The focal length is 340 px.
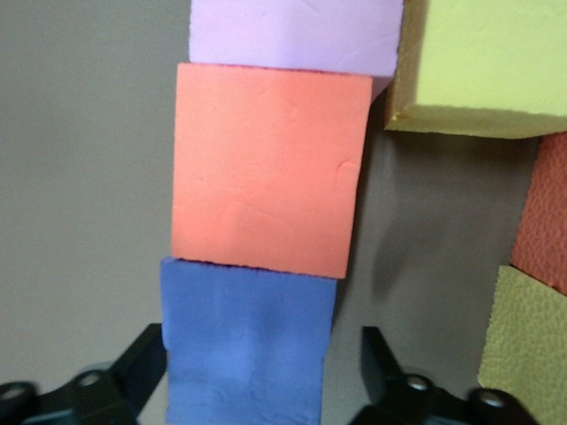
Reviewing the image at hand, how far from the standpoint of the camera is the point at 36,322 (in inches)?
7.58

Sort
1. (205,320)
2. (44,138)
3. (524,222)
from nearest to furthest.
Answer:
(205,320), (524,222), (44,138)

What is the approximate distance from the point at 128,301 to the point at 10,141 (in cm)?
10.4

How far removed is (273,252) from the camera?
110 mm

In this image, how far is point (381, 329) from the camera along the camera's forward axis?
0.170 m

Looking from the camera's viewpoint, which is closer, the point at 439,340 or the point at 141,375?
the point at 141,375

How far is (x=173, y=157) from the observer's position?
16.9 cm

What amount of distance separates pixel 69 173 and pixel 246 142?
0.403 ft

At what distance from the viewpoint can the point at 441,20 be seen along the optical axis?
0.311ft

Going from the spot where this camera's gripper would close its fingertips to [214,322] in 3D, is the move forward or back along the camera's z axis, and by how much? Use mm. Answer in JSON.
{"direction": "back", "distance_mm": 47}

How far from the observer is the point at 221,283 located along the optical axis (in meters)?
0.114

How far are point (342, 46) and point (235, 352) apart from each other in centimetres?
10.4

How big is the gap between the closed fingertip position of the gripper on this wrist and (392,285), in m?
0.068

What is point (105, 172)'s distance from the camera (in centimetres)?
17.4

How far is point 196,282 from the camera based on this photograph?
0.376 ft

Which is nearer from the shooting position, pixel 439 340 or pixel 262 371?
pixel 262 371

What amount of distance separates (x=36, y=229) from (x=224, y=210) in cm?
13.7

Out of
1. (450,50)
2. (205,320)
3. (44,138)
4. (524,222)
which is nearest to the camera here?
(450,50)

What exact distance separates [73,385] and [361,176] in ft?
0.441

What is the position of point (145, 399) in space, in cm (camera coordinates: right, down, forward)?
(-5.4, 7.0, 13.0)

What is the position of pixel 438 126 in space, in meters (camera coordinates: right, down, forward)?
(0.059, -0.035, 0.134)

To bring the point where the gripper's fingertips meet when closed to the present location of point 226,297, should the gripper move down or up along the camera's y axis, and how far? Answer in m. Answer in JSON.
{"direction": "up", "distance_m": 0.035}

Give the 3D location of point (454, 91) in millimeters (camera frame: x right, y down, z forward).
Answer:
(48, -36, 97)

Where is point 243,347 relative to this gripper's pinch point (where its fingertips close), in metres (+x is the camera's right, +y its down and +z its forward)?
(-0.004, -0.017, -0.047)

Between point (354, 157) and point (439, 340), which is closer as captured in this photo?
point (354, 157)

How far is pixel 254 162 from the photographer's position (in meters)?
0.106

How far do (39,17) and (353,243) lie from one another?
0.618 ft
